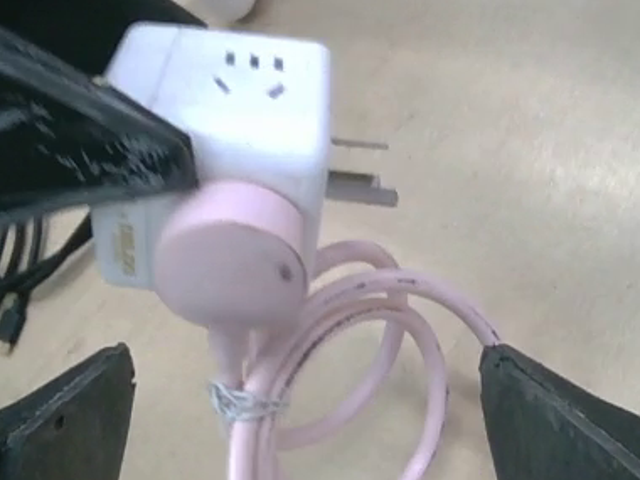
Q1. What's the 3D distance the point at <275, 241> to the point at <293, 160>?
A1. 2.0 cm

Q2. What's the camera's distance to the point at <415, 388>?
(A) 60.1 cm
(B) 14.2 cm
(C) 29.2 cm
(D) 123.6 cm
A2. C

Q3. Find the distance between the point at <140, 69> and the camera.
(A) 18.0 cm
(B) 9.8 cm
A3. A

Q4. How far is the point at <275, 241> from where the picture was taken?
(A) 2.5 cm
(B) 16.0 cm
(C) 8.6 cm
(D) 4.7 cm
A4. B

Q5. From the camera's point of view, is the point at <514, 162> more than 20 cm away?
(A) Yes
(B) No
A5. A

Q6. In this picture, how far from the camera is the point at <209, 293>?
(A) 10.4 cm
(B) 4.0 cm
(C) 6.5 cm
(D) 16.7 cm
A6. D

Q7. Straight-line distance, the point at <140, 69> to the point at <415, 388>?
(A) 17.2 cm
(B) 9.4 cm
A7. A

